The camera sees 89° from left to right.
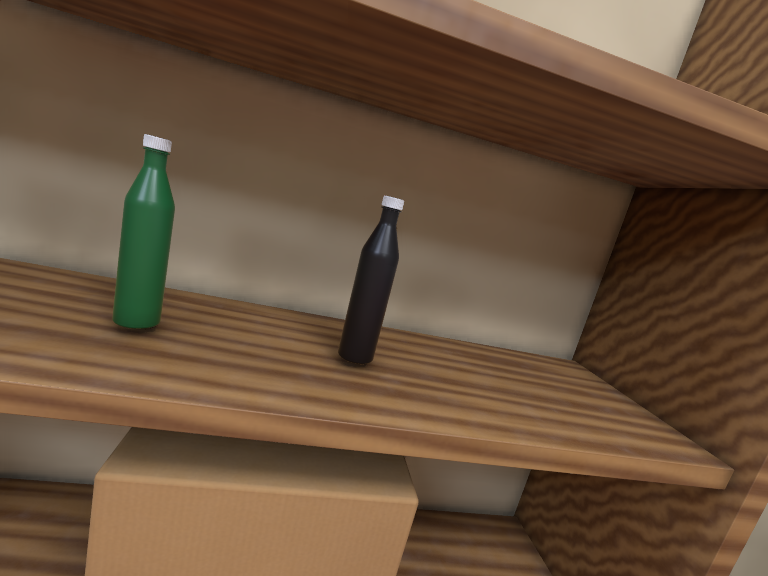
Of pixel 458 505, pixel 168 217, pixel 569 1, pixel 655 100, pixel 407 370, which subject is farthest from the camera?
pixel 458 505

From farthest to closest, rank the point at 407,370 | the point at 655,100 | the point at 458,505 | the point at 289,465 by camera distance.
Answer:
the point at 458,505 → the point at 407,370 → the point at 289,465 → the point at 655,100

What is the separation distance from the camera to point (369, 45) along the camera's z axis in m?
0.489

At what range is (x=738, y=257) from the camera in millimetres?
705

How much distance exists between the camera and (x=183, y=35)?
25.42 inches

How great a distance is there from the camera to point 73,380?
45.3 cm

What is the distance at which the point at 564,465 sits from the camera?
1.917 feet

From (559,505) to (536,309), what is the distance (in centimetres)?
50.0

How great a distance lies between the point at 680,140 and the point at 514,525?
41.10 inches

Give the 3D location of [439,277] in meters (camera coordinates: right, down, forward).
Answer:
(0.132, -0.025, 0.936)

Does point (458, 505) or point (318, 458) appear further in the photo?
point (458, 505)

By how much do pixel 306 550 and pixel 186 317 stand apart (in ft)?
1.439

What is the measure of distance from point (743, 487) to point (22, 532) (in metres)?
1.298

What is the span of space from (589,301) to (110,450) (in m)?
1.217

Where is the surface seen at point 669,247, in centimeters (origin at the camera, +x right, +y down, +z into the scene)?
(61.0, -8.7, 84.2)

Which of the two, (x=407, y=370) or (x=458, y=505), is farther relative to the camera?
(x=458, y=505)

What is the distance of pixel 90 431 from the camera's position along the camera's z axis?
2.916 ft

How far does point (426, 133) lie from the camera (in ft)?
2.780

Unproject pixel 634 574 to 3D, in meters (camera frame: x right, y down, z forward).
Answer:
(0.494, 0.565, 0.776)

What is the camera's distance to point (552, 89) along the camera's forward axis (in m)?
0.482

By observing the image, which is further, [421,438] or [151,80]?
[151,80]

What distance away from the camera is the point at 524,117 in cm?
62.4

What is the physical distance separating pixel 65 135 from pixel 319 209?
48.6cm
